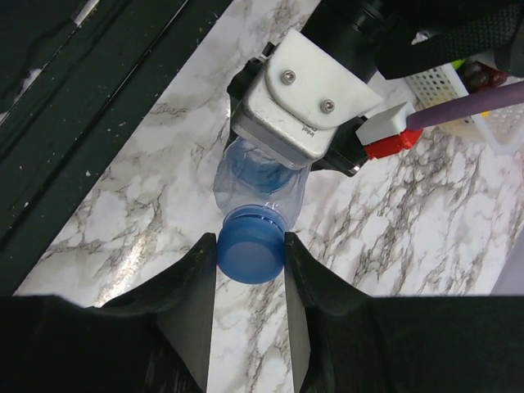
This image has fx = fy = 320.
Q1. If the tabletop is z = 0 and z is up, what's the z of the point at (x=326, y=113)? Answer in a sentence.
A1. It's 27.2 cm up.

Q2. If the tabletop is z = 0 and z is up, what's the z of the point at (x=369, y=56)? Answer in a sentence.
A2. Its height is 23.0 cm.

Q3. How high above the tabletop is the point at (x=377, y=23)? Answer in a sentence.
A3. It's 24.0 cm up.

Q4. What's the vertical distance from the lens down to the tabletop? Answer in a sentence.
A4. The camera is at 38.5 cm.

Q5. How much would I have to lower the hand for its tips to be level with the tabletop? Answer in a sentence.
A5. The drop is 24.9 cm.

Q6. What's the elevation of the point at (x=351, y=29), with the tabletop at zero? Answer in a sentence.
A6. Its height is 23.0 cm.

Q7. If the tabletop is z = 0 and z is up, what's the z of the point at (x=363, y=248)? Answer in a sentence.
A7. It's 0.0 cm up.

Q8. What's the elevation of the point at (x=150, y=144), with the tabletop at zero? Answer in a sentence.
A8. It's 0.0 cm up.

